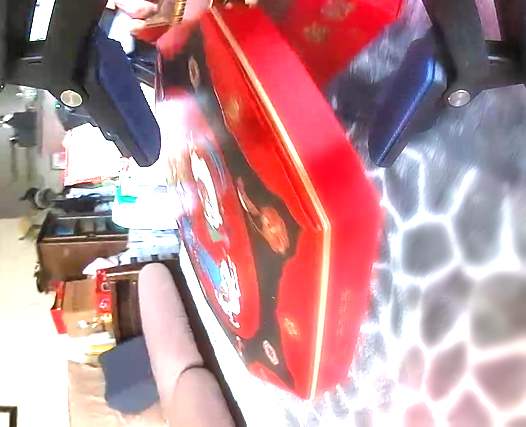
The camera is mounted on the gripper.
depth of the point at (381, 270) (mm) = 146
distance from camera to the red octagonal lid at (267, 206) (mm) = 111
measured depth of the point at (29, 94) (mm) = 1516
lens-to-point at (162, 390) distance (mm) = 968
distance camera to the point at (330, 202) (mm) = 93
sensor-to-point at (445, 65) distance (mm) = 68
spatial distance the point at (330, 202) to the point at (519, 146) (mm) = 76
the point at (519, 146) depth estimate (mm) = 83
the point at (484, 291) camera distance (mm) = 96
